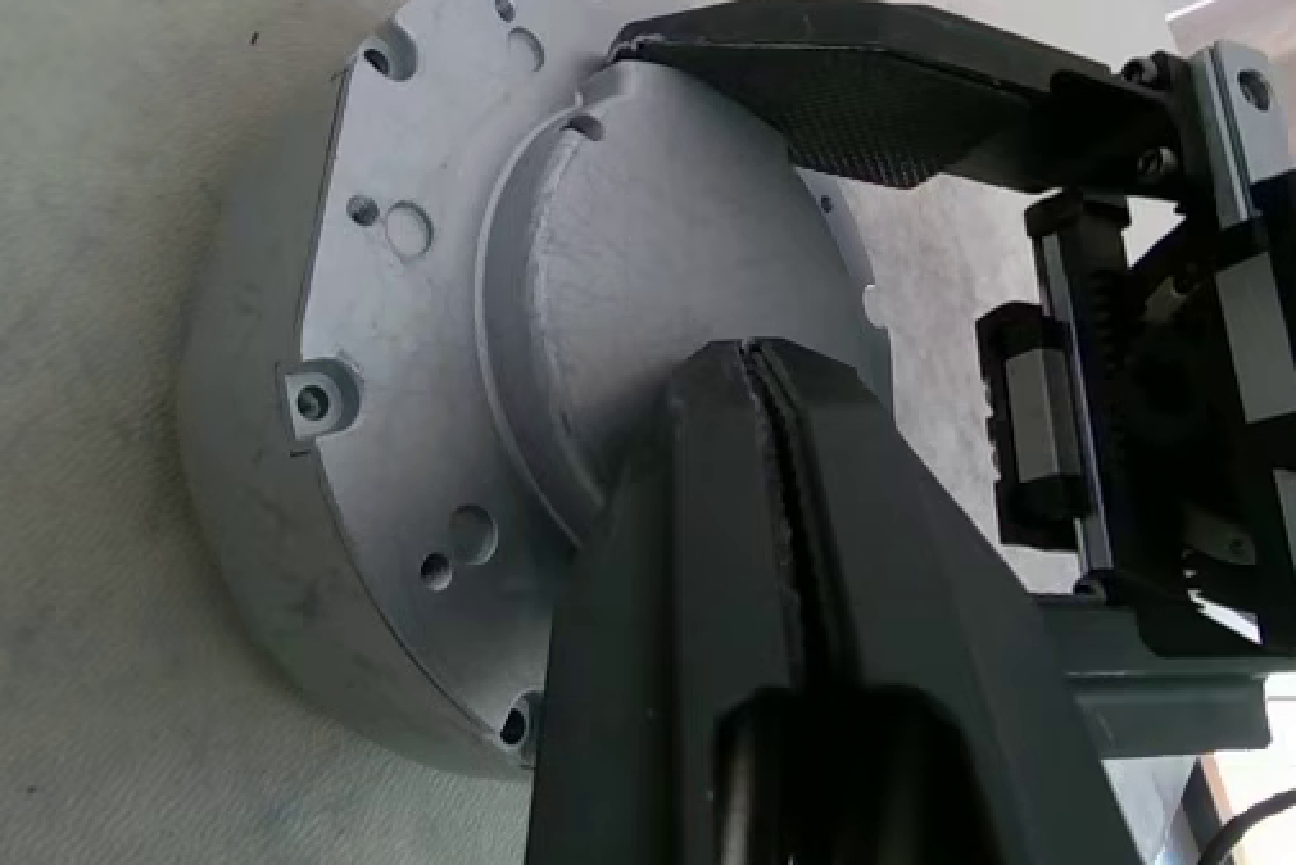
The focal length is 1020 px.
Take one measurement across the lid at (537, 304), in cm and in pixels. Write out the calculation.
Real span ~ 8.5 cm
Edge pixels: (239, 605), (735, 106)
Span in the image = sqrt((735 - 239)**2 + (605 - 106)**2) = 704 px
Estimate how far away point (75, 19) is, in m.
0.12
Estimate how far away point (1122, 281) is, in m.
0.15
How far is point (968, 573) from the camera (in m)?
0.07
